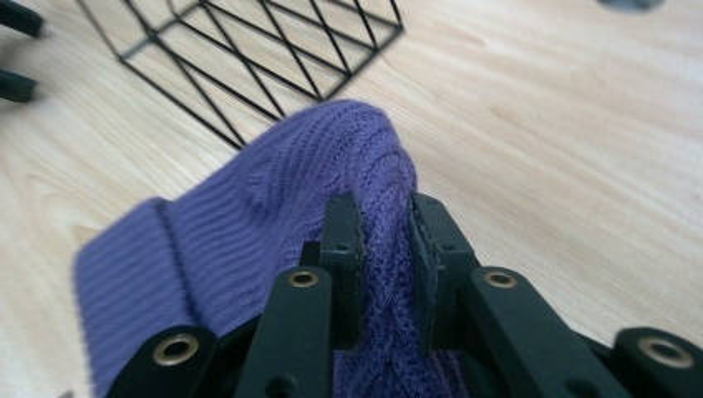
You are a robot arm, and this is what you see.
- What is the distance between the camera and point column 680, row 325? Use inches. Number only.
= 6.5
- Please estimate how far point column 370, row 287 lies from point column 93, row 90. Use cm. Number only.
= 32.7
